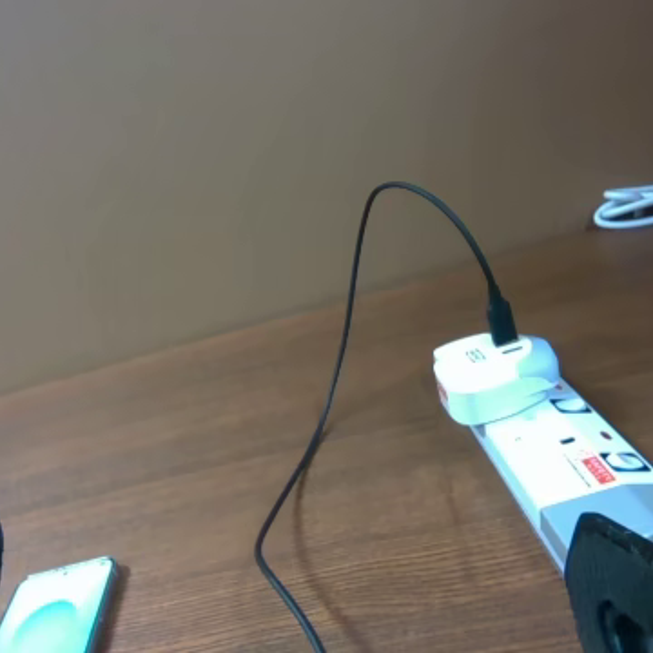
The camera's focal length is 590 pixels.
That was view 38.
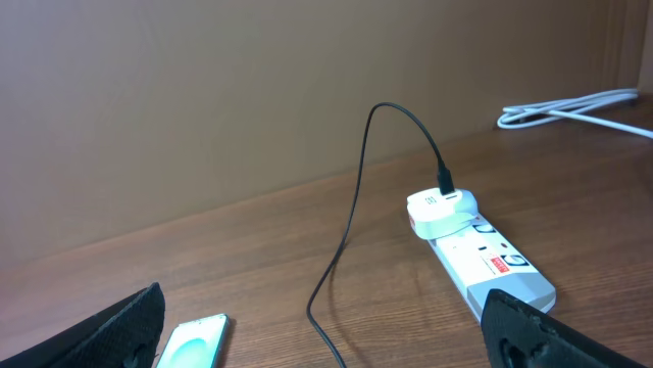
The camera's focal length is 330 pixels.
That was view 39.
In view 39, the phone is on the left.
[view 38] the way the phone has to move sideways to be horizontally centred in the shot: right.
